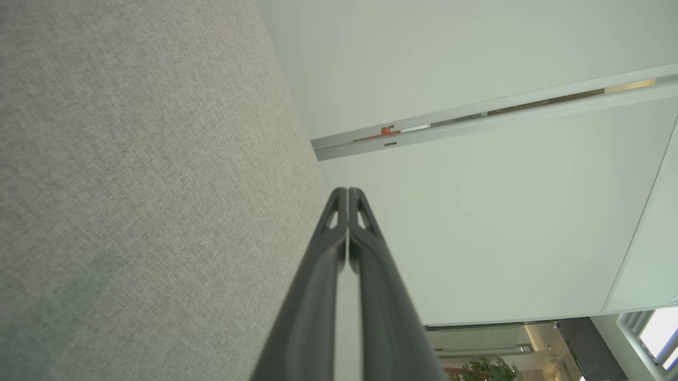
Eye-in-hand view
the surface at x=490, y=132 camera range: 70.0 centimeters
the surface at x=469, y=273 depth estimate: 101.0 centimeters
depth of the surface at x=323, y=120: 74.5 centimeters
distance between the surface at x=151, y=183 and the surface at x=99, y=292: 6.3 centimeters
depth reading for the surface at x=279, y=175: 29.9 centimeters
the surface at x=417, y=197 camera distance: 84.7 centimeters
